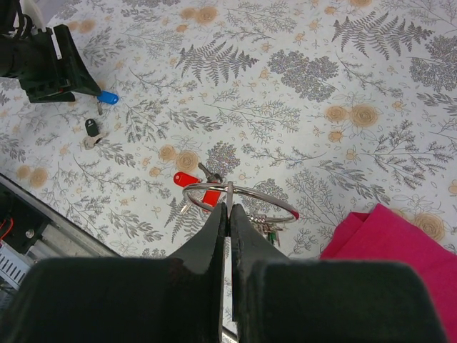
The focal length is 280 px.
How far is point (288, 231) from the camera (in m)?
0.40
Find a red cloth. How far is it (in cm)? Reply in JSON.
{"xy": [380, 236], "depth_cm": 35.1}
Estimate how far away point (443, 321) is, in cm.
31.5
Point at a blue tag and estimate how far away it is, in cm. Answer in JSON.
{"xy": [107, 96], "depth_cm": 52.8}
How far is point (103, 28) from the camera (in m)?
0.60
